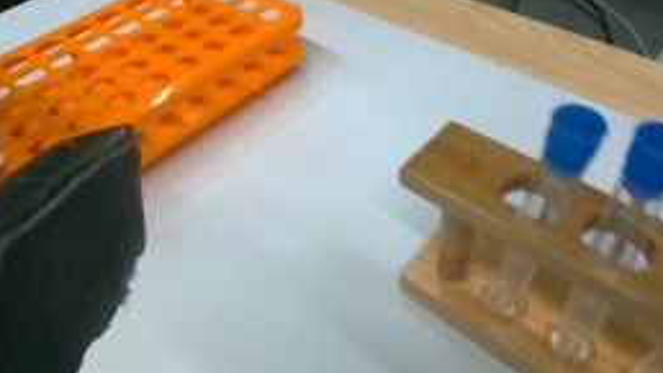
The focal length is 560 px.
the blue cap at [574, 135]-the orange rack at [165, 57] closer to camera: blue cap
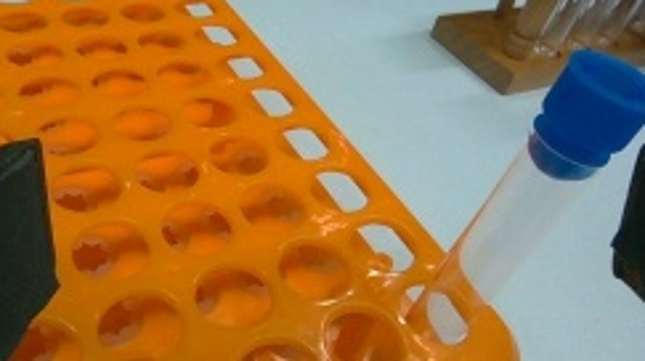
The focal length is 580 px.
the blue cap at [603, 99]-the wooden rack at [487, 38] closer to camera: blue cap
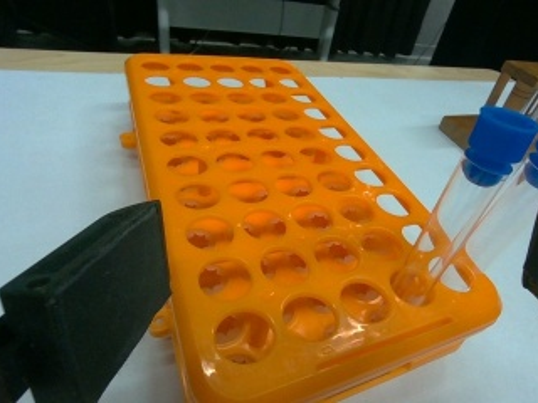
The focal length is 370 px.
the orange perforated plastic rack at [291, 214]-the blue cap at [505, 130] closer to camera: blue cap
